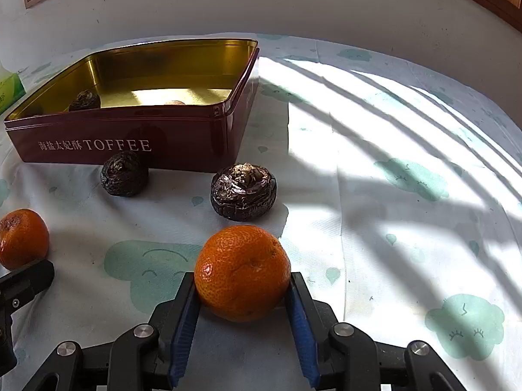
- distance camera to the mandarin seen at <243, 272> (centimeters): 9.9
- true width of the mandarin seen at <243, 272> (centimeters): 3.9
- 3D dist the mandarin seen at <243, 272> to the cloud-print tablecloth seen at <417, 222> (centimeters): 12.9
